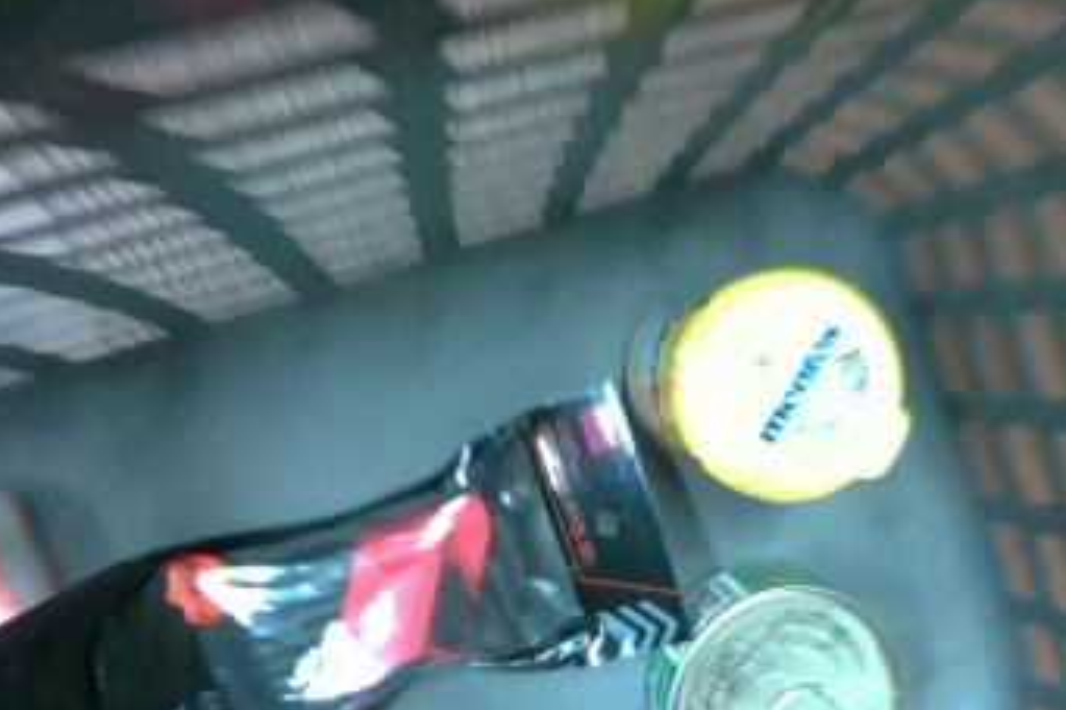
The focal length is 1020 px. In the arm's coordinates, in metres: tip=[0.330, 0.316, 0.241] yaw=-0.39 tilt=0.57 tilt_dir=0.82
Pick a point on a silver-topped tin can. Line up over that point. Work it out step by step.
Silver-topped tin can: pixel (776, 699)
Going straight down, the gripper lands at: (519, 417)
Gap right in the image ≈ 0.079 m
Gap up in the image ≈ -0.084 m
Image right, in the arm's axes = (cos(yaw), sin(yaw)) = (cos(-0.39), sin(-0.39)) = (0.925, -0.380)
Image up, in the arm's axes = (-sin(yaw), cos(yaw)) = (0.380, 0.925)
Move = gap right × image right + gap up × image up = 0.079 × (0.925, -0.380) + (-0.084) × (0.380, 0.925) = (0.041, -0.108) m
New position = tip + move = (0.330, 0.316) + (0.041, -0.108) = (0.371, 0.208) m
Length of the move = √(0.041² + (-0.108)²) = 0.116 m
Lined up before the move (within 0.02 m)? 0.116 ≥ 0.02, so no
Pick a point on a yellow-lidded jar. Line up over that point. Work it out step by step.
Yellow-lidded jar: pixel (773, 386)
Going straight down, the gripper lands at: (519, 417)
Gap right in the image ≈ 0.054 m
Gap up in the image ≈ 0.014 m
Image right, in the arm's axes = (cos(yaw), sin(yaw)) = (cos(-0.39), sin(-0.39)) = (0.925, -0.380)
Image up, in the arm's axes = (-sin(yaw), cos(yaw)) = (0.380, 0.925)
Move = gap right × image right + gap up × image up = 0.054 × (0.925, -0.380) + 0.014 × (0.380, 0.925) = (0.055, -0.008) m
New position = tip + move = (0.330, 0.316) + (0.055, -0.008) = (0.385, 0.308) m
Length of the move = √(0.055² + (-0.008)²) = 0.056 m
Lined up before the move (within 0.02 m)? 0.056 ≥ 0.02, so no
